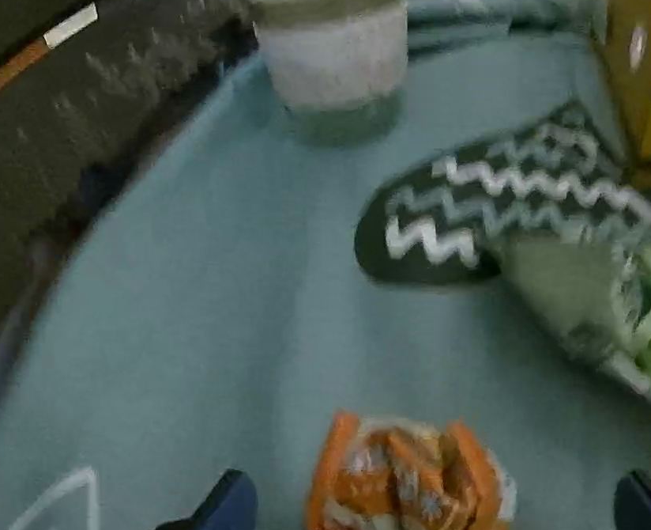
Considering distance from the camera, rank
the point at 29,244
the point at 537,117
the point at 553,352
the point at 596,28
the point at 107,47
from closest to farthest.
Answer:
the point at 553,352
the point at 29,244
the point at 107,47
the point at 537,117
the point at 596,28

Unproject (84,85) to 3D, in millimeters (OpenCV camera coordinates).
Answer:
(-122, -91, 209)

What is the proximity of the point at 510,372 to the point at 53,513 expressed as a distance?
0.544 feet

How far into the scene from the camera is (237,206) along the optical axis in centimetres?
23.6

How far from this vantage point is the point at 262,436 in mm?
150

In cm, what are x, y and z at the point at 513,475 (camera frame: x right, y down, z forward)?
(5.3, 6.0, 12.3)

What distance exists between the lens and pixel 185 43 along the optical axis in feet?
0.85

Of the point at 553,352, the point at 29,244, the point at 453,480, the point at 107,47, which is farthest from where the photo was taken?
the point at 107,47

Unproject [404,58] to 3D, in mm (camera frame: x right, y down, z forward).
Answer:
(38, -114, 248)

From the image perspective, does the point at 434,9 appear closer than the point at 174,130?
No

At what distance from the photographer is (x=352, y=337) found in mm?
171

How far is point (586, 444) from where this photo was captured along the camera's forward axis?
0.403 ft

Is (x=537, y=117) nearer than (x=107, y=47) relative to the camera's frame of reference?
No

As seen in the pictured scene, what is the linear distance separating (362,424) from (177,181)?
6.21 inches

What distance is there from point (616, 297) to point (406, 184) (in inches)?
5.10

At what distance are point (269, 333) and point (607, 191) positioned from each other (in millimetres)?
163

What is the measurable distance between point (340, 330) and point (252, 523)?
0.276 feet

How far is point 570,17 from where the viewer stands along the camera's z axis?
32.8 centimetres

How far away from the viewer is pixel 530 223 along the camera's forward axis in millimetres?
193

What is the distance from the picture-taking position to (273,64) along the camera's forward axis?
236 millimetres

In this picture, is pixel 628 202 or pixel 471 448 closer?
pixel 471 448

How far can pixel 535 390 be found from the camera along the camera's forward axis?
0.14 metres

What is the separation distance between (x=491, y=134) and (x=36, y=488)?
264mm
